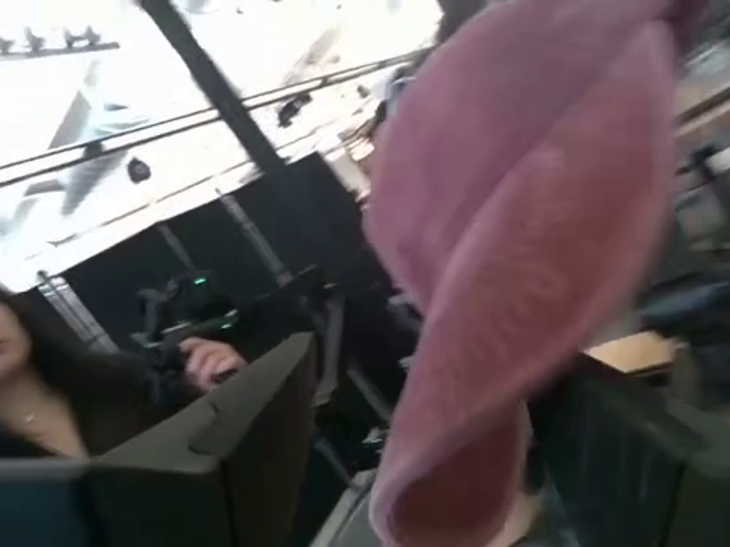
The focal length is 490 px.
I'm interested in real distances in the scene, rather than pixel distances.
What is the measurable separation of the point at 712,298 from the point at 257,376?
536 millimetres

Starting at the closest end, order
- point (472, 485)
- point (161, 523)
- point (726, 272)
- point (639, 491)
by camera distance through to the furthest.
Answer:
point (161, 523) → point (639, 491) → point (472, 485) → point (726, 272)

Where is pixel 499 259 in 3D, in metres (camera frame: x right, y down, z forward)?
(0.023, -0.002, 0.084)

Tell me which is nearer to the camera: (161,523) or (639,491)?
(161,523)

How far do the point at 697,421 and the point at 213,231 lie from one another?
291.3 cm

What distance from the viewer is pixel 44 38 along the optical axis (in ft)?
6.890

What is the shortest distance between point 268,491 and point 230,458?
0.64 inches

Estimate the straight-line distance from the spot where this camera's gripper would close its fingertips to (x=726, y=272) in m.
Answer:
0.487

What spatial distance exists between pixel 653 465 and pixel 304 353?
0.056 m

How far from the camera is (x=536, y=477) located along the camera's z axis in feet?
1.953

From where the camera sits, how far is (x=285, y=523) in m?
0.078

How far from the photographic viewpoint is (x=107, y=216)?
2.605m

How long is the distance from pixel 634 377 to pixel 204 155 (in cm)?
310.6

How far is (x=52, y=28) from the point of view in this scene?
2104mm

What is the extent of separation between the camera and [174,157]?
2.809 m

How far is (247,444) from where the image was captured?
0.062 metres

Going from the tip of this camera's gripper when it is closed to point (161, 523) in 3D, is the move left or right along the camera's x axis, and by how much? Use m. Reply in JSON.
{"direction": "left", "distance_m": 0.032}

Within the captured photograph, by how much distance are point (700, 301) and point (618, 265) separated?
1.637ft

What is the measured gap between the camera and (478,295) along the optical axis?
0.084 meters

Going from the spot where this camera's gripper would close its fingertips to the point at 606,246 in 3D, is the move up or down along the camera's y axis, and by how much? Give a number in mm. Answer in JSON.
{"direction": "up", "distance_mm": 23}

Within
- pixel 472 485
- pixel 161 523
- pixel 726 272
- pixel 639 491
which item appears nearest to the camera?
pixel 161 523

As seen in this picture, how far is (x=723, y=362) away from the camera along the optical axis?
19.89 inches

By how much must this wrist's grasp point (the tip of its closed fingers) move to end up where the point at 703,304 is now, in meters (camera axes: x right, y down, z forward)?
(0.329, 0.013, 0.376)

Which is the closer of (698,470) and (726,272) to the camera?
(698,470)

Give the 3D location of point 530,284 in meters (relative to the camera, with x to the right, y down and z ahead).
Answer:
(0.028, 0.002, 0.082)

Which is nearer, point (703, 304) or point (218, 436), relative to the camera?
point (218, 436)

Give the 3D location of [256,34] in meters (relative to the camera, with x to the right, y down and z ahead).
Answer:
(-0.749, -1.655, 3.412)
